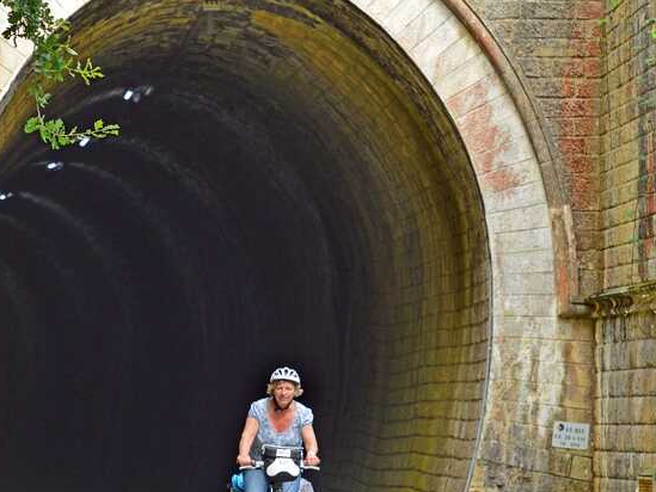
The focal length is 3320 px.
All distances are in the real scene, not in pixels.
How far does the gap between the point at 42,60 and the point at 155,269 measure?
34.1m

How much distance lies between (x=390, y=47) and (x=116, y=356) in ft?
100

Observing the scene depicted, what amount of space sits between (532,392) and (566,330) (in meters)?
0.60

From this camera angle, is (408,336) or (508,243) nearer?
(508,243)

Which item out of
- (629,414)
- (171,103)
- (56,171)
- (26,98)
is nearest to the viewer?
(629,414)

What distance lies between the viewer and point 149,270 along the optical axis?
52.9 meters

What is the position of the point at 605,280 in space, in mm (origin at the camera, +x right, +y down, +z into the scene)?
(2325, 285, 27872)

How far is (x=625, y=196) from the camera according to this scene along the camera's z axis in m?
27.1

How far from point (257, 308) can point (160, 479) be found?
8.84 meters

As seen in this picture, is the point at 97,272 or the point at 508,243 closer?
the point at 508,243

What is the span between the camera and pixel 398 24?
1125 inches

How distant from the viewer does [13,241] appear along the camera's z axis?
65.2m

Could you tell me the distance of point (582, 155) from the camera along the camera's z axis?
28.4 m

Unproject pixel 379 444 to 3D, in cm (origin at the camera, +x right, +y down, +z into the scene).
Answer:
(53, 204, 3406)

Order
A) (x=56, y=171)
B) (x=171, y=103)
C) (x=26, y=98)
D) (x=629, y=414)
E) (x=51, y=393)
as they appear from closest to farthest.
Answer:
(x=629, y=414)
(x=26, y=98)
(x=171, y=103)
(x=56, y=171)
(x=51, y=393)

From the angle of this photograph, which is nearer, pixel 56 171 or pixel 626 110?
pixel 626 110

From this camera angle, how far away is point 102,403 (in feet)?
200

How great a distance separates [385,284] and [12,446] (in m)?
41.3

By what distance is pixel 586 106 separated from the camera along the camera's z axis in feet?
94.0

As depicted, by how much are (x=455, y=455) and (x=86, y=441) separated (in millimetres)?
34588

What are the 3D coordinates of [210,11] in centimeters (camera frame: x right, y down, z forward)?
(-112, -224, 3164)

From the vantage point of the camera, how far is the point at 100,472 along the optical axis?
59885mm

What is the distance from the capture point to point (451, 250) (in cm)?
3080
